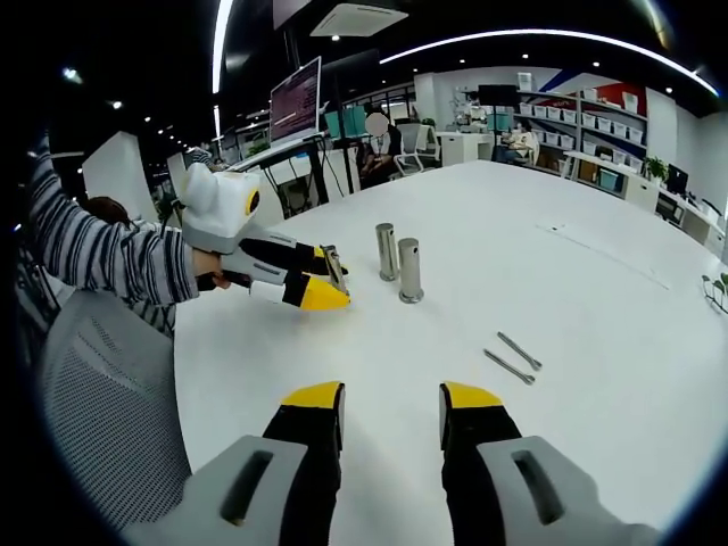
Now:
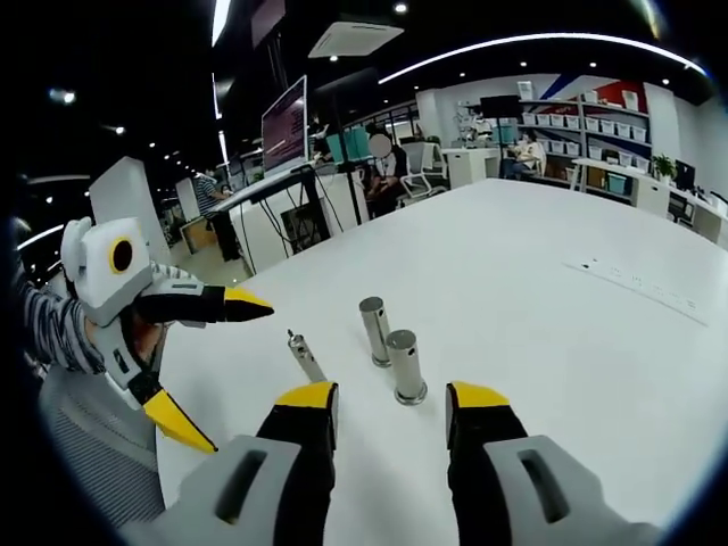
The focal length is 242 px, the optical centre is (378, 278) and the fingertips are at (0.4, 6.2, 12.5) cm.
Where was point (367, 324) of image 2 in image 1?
[380, 244]
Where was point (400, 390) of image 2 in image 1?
[404, 291]
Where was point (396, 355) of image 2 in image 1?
[402, 258]
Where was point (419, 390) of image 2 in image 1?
[418, 292]
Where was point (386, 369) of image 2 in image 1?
[392, 282]
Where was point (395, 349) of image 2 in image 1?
[404, 249]
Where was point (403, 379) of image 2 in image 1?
[407, 277]
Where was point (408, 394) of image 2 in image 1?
[411, 294]
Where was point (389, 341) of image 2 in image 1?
[396, 252]
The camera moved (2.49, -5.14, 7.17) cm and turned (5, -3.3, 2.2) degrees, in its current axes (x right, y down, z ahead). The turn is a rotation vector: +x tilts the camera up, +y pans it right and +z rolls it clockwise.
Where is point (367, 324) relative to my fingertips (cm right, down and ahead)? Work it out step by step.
Same point in image 1: (380, 244)
Lens distortion: small
Corrected for the turn = (380, 244) rotated by (-5, 3.3, -2.2) degrees = (393, 265)
Parallax in y = 265 - 324 = -59 px
Pixels from centre = 265 - 278 = -13 px
Depth = (focal length × move down - pixels from centre × move ahead) / parallax = (242 × (-5.14) - (-13) × 7.17) / (-59) = (-1243.88 - (-93.21)) / (-59) = -1150.67 / (-59) = 19.5 cm
Right of the camera = (x - centre x) × depth / focal length = (367 - 378) × 19.5 / 242 = -0.9 cm
Down from the camera = (y - centre y) × depth / focal length = (324 - 278) × 19.5 / 242 = 3.7 cm
Offset = (right, down, depth) - fingertips = (-0.9, 3.7, 19.5) - (0.4, 6.2, 12.5) = (-1.3, -2.5, 7.0) cm
Between the fingers? no
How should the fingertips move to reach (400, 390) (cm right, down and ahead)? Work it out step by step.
Same point in image 1: (404, 291)
Lens distortion: too large to triangulate
Estimated depth ≈ 16.5 cm
Right of the camera ≈ 1.7 cm
Down from the camera ≈ 8.4 cm
Offset = (right, down, depth) - fingertips = (1.7, 8.4, 16.5) - (0.4, 6.2, 12.5) = (1.3, 2.2, 4.0) cm
Between the fingers? no
